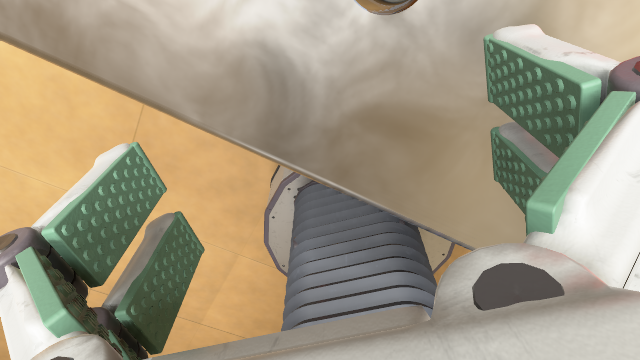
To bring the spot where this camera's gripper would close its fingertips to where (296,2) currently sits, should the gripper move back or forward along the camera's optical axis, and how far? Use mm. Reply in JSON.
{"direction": "forward", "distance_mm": 76}

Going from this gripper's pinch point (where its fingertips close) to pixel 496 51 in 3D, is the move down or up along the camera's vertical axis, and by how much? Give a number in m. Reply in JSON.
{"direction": "up", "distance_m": 0.028}

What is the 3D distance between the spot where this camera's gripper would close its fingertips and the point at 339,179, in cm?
13.8

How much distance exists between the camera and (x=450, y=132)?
0.807 ft

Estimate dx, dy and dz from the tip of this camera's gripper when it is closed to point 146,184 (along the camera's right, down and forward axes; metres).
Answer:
(-0.057, 0.008, -0.006)

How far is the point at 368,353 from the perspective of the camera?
35mm

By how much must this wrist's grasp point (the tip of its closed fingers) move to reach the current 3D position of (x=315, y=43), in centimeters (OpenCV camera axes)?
(-0.3, -7.2, 8.7)

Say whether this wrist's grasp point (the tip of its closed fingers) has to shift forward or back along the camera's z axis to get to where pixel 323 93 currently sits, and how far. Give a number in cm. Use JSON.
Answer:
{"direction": "forward", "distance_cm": 10.3}

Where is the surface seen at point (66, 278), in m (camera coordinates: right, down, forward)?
(-0.061, 0.024, 0.091)

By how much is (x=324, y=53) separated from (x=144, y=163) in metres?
0.131

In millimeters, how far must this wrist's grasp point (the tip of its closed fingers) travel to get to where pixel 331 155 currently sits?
127

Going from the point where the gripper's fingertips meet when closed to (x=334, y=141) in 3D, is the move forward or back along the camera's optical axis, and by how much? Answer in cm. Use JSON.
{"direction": "forward", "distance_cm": 12.1}

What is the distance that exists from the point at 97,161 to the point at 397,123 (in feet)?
0.576

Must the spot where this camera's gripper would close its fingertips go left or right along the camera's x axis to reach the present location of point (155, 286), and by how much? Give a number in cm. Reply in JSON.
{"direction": "left", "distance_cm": 5.1}

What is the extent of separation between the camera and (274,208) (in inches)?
42.58

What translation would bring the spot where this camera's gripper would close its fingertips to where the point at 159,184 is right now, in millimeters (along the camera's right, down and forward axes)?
(-56, 8, 2)

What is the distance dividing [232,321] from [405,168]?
1708 millimetres

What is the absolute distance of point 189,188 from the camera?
4.456ft

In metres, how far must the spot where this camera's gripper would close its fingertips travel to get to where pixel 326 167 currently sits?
0.132

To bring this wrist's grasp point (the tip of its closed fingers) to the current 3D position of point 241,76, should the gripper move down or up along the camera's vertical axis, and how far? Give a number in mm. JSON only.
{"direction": "up", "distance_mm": 56}
